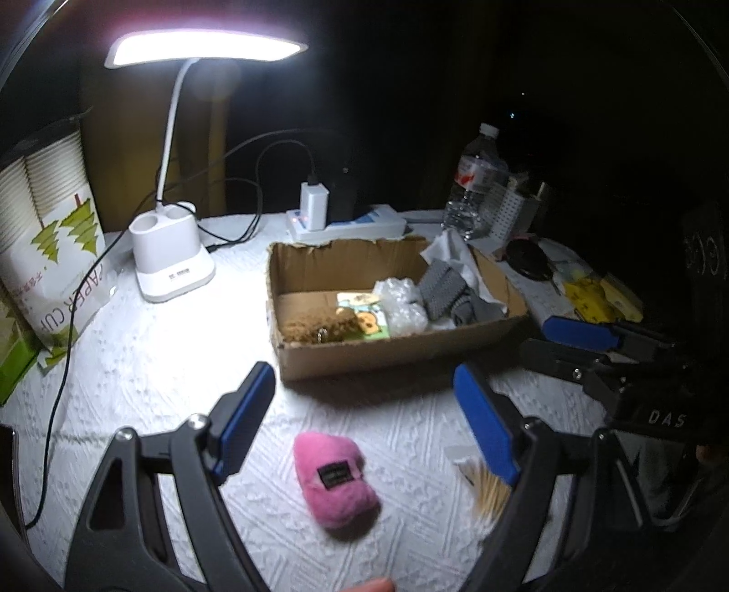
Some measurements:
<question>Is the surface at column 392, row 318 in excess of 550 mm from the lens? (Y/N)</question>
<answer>N</answer>
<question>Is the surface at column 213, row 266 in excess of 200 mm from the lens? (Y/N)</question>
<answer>Y</answer>
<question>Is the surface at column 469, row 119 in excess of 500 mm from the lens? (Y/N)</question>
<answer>Y</answer>
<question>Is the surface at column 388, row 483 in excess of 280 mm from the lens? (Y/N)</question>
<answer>N</answer>
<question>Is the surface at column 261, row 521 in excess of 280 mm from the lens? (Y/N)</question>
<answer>N</answer>
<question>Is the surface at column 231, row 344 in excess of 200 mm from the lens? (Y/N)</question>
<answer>Y</answer>
